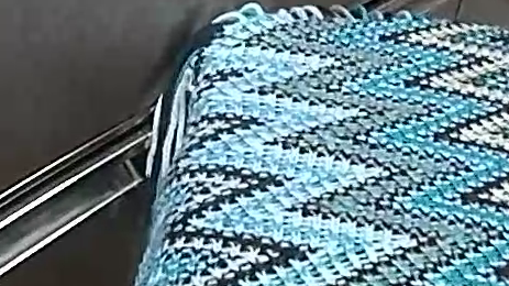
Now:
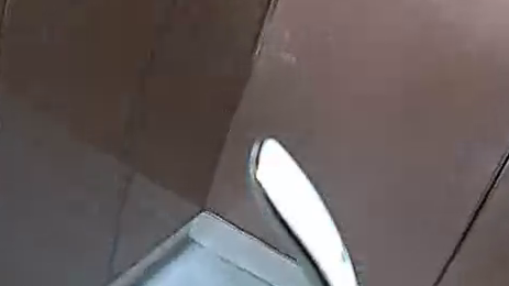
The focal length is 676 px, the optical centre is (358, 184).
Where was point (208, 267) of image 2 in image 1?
out of view
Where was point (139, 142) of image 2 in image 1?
out of view
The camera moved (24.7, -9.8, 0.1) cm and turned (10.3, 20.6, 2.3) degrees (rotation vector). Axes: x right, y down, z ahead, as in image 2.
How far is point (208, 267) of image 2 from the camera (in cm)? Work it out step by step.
Match in image 1: out of view, so can't triangulate
Depth by eye: about 126.4 cm
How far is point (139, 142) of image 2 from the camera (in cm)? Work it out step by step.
Match in image 1: out of view, so can't triangulate
Depth by eye: about 86.6 cm
